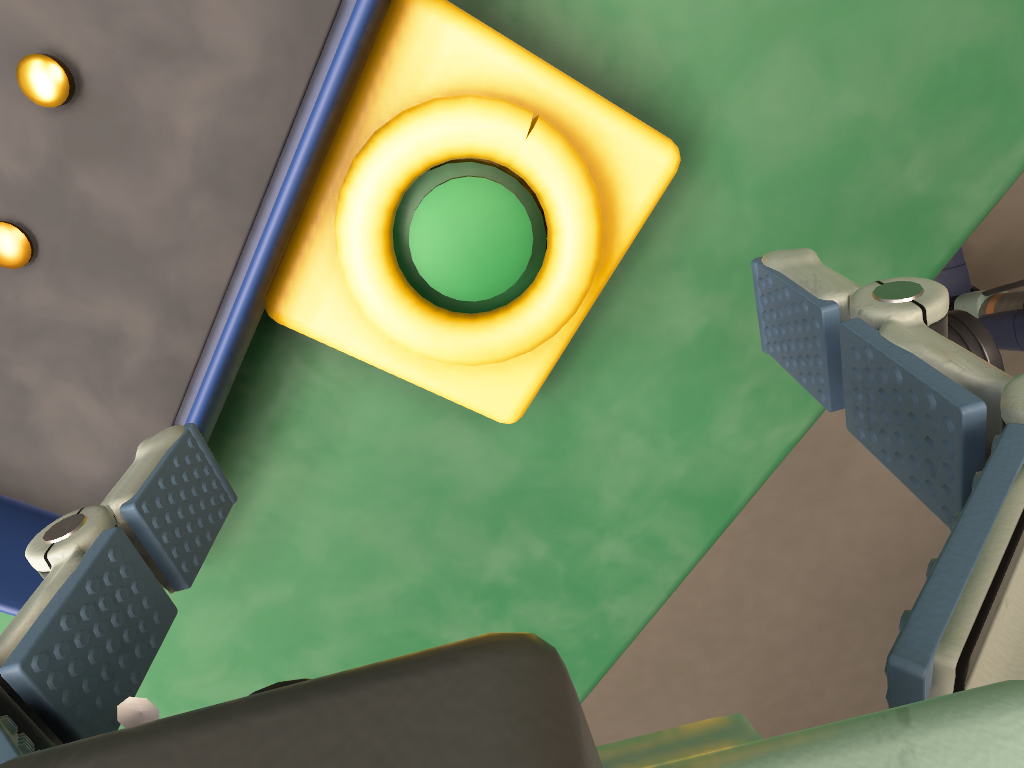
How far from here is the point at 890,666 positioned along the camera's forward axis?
6.8cm

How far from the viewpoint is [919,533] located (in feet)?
4.651

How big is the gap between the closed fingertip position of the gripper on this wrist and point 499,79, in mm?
167

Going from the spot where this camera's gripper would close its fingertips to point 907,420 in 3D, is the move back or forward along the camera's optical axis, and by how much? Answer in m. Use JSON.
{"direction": "back", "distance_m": 0.062}

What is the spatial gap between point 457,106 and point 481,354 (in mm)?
101

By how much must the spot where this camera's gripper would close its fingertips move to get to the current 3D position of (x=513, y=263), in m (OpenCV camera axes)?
(0.009, -0.051, 0.122)

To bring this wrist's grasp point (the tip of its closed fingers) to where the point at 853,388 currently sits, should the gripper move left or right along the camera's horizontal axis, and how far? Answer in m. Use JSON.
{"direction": "right", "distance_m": 0.071}

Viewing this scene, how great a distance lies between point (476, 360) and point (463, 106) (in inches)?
4.08

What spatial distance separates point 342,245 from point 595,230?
0.104 m

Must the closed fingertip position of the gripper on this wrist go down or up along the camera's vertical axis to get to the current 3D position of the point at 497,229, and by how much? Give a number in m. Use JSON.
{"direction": "up", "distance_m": 0.064}

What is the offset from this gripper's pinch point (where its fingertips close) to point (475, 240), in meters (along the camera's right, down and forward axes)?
(-0.007, -0.060, 0.117)

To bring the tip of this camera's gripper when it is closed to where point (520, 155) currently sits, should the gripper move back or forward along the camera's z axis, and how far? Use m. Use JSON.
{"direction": "forward", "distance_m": 0.103}

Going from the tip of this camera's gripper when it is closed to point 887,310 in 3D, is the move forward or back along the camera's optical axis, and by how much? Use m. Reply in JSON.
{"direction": "back", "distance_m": 0.049}

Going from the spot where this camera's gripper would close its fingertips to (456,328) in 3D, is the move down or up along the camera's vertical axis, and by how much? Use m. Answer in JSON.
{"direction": "up", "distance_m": 0.024}

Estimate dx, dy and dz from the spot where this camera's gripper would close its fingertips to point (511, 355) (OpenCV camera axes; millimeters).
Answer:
(8, -13, 137)

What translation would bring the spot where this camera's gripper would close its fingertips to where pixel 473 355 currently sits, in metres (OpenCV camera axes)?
(-0.009, -0.013, 0.132)

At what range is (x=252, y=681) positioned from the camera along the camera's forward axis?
489mm

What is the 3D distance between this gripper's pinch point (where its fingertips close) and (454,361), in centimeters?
13.7

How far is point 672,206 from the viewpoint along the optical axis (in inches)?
14.06

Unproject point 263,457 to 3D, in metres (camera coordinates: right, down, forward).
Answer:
(-0.146, 0.043, 0.408)
